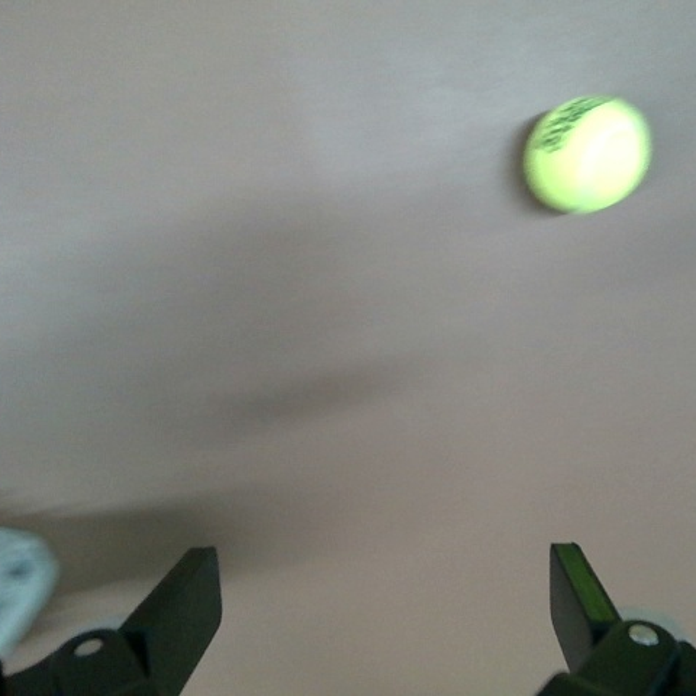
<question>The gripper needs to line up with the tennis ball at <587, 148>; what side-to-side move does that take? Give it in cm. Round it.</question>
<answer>Right: 11 cm.</answer>
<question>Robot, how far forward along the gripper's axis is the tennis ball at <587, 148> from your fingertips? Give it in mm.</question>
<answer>170 mm.</answer>
